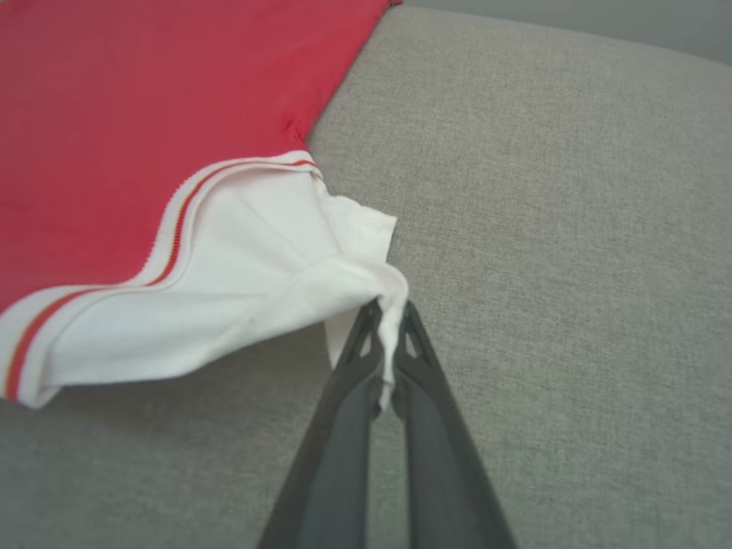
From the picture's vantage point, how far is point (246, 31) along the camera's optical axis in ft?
0.869

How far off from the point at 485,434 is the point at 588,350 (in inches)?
2.27

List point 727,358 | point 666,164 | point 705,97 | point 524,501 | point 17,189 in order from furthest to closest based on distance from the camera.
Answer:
point 705,97
point 666,164
point 17,189
point 727,358
point 524,501

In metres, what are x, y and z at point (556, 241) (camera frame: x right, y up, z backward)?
(0.092, 0.016, -0.177)

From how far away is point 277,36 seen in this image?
262 millimetres

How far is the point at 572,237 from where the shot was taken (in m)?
0.178

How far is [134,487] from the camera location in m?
0.131

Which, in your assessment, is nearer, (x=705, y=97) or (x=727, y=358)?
(x=727, y=358)

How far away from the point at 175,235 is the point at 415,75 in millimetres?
185

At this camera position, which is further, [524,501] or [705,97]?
[705,97]

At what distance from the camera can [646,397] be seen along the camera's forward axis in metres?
0.143

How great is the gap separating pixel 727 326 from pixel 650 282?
37mm

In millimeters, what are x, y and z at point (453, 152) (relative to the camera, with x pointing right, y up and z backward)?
(49, 68, -206)

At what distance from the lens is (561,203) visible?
7.44 inches

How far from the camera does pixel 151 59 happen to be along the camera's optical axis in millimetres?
240

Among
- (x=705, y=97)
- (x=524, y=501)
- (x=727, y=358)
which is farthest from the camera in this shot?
(x=705, y=97)

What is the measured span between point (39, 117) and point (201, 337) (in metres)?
0.191

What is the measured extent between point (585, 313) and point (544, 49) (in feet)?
0.750

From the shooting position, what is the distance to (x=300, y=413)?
5.49 inches

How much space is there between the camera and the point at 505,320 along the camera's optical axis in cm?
15.7

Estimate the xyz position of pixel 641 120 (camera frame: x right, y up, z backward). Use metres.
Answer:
(0.178, 0.100, -0.231)

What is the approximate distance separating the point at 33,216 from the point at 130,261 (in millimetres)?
59

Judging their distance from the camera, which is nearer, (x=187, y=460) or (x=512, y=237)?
(x=187, y=460)
